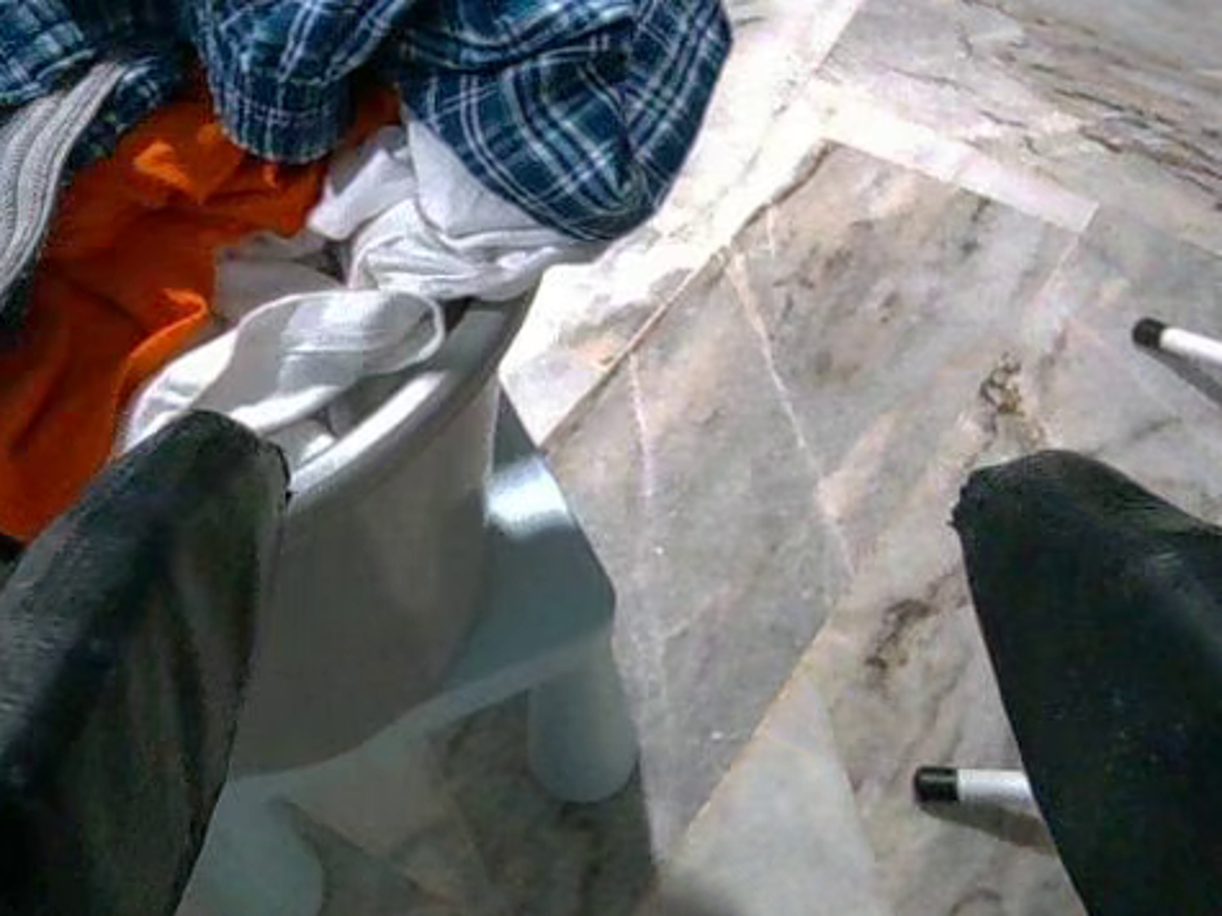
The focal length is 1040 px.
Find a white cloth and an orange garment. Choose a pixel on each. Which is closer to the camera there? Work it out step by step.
White cloth: at (420, 235), depth ≈ 33.1 cm
Orange garment: at (16, 433), depth ≈ 29.2 cm
Comparison: 29.2 < 33.1
Closer to the camera: orange garment
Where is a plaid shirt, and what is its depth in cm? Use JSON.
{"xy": [536, 16], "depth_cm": 28.9}
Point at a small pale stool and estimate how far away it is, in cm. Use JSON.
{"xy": [541, 639], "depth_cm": 62.4}
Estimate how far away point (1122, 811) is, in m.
0.076
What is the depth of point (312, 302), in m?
0.325
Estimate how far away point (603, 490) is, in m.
0.986
